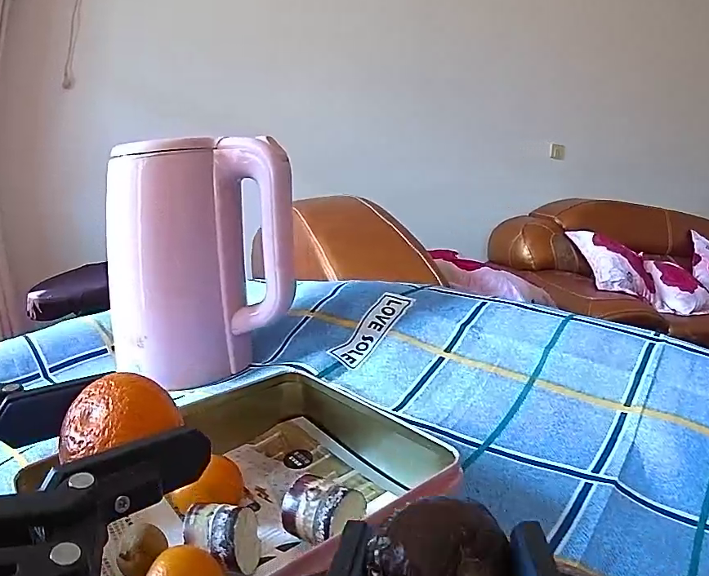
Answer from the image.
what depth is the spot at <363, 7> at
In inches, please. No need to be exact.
86 in.
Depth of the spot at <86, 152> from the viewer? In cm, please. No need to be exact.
200 cm.
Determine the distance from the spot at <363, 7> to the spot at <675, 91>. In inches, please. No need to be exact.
81 in.
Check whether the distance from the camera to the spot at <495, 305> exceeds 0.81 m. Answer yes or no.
No.
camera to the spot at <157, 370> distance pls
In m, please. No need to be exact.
0.41 m.
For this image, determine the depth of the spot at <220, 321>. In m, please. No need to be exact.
0.43 m.
